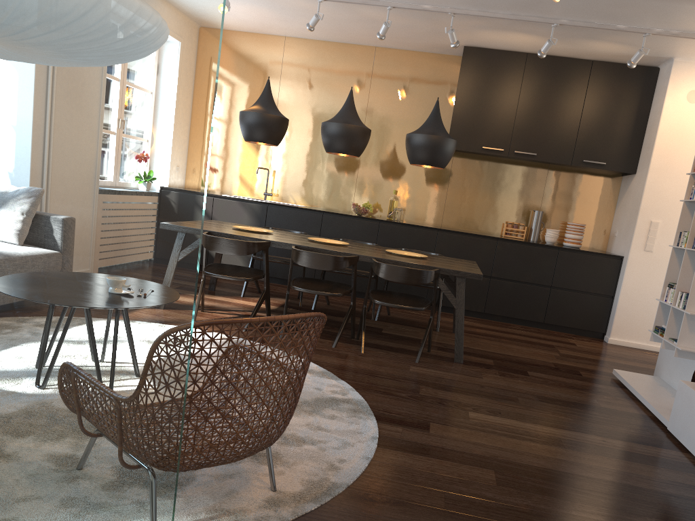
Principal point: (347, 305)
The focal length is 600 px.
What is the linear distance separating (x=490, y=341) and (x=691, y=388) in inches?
84.5

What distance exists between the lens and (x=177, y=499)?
2039mm

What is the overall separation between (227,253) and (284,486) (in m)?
2.43

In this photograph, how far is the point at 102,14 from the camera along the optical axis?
0.89 meters

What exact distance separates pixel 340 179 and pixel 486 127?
179cm

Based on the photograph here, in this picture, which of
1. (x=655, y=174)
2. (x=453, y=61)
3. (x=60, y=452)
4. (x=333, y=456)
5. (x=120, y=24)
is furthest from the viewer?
(x=453, y=61)

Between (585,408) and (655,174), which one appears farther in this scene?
(655,174)

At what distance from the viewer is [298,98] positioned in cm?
708

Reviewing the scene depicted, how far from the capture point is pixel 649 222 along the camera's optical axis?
5.89 meters

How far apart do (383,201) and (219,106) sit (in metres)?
2.30

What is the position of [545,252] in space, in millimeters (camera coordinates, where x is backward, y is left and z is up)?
(-6233, -2055, 550)

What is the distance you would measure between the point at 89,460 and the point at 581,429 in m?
2.98

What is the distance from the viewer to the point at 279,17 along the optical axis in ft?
20.4

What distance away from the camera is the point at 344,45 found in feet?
22.6

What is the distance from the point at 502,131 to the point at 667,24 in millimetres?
1834

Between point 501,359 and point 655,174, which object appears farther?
point 655,174

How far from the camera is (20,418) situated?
3.37 feet

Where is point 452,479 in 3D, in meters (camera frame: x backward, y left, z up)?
(-2.52, -0.44, -0.73)

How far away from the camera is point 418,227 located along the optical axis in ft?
21.1

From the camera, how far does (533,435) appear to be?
318 centimetres

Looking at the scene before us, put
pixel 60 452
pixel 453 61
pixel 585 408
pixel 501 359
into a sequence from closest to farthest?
pixel 60 452 → pixel 585 408 → pixel 501 359 → pixel 453 61

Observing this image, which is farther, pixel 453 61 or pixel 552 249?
pixel 453 61

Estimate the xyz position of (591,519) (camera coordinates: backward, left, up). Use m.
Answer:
(-2.35, -0.96, -0.84)
